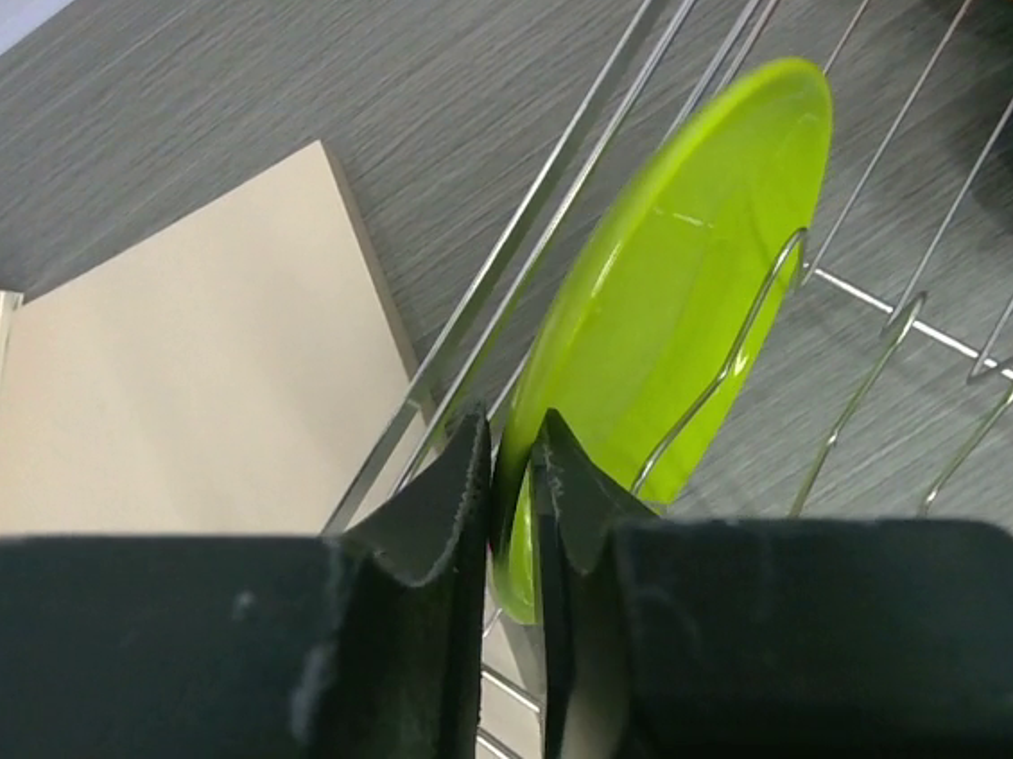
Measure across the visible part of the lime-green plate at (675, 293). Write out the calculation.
Actual size ~ 13.1 cm
Edges: (507, 612), (797, 57)
Apparent size = sqrt((797 - 507)**2 + (612 - 57)**2) = 626 px
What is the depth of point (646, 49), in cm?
28.3
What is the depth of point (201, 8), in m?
0.32
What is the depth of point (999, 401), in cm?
25.0
